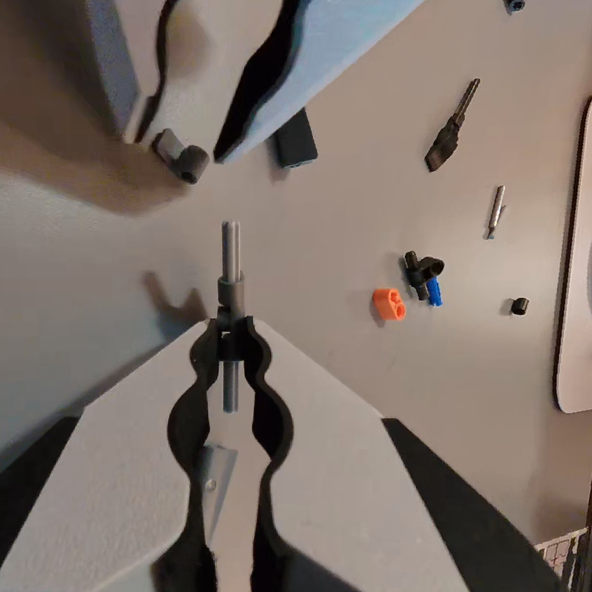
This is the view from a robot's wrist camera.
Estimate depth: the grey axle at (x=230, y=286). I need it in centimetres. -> 13.1 cm
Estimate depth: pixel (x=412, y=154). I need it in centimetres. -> 23.7 cm
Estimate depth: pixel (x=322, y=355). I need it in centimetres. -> 19.3 cm
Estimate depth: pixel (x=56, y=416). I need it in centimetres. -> 11.7 cm
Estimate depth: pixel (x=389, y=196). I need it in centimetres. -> 22.3 cm
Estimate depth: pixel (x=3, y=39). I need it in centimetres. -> 11.4 cm
